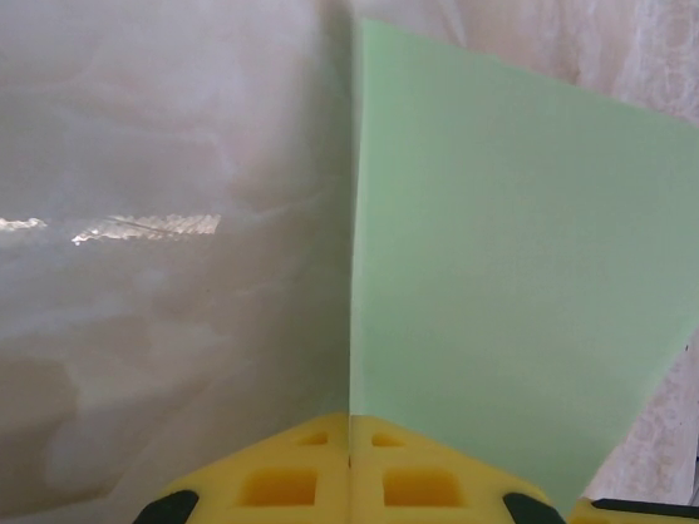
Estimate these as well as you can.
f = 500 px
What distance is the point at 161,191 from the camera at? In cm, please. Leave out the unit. 8.1
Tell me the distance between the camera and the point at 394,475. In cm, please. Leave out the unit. 7.1
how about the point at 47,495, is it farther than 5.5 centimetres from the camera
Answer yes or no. yes
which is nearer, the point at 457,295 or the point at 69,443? point at 69,443
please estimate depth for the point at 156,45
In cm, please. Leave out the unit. 7.7
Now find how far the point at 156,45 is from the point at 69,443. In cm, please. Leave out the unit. 6.3
